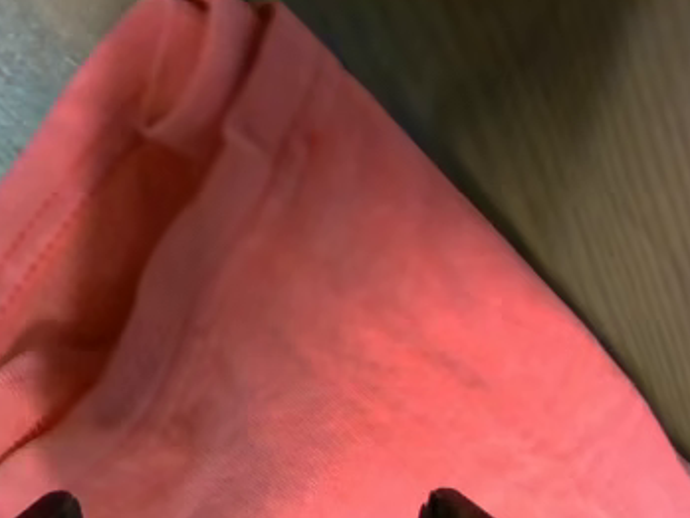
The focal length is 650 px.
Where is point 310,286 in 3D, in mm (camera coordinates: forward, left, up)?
(165, 9, -7)

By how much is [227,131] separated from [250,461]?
0.303ft

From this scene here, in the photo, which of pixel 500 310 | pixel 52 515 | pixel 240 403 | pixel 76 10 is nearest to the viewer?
pixel 52 515

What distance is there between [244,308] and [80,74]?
66 mm

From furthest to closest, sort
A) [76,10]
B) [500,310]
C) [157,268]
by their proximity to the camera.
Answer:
[500,310]
[157,268]
[76,10]

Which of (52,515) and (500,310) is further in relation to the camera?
(500,310)

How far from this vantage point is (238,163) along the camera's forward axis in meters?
0.15

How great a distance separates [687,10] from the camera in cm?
18.1

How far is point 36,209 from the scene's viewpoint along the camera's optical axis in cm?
13.3

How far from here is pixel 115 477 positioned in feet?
0.53

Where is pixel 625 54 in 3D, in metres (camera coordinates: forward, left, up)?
(0.179, -0.071, 0.052)

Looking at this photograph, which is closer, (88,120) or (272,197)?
(88,120)

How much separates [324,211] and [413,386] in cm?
6.2

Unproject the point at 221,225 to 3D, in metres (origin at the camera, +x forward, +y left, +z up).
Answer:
(0.150, 0.029, 0.008)

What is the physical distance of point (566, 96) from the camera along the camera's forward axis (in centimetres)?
17.6

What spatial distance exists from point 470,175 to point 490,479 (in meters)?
0.10

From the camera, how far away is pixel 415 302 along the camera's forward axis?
0.18 metres

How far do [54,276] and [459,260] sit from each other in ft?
0.34

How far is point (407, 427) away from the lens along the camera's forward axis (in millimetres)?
196

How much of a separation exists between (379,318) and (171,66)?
84mm

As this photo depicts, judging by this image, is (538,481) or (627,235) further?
(538,481)

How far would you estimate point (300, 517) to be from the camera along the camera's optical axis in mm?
193

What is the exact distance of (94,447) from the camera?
6.16 inches
